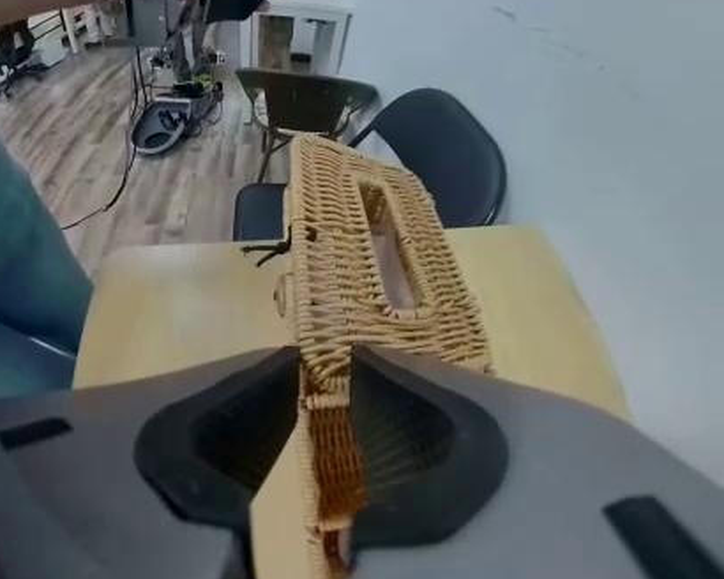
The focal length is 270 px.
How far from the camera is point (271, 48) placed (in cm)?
185.1

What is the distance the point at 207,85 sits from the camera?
122.0 cm

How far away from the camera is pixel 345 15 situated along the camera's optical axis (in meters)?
0.876

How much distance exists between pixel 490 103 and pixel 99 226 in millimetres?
1514

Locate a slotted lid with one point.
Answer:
(371,253)

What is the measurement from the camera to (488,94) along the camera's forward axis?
0.406 m

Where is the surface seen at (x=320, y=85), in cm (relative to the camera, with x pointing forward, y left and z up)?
(63.9, 11.4, 60.7)

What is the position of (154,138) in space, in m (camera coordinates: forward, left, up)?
(1.065, 1.175, 0.801)

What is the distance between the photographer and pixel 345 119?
0.865 m

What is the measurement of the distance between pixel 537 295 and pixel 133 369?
1.495 feet

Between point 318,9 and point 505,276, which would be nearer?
point 505,276

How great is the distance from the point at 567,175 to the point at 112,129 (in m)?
2.227

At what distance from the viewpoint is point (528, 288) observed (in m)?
0.332

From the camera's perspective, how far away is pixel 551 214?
36.4cm

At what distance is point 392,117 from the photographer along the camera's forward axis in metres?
0.565

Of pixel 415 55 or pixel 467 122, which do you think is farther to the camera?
pixel 415 55

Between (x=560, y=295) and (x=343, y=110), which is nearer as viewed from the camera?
(x=560, y=295)

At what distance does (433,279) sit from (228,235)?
1.044m
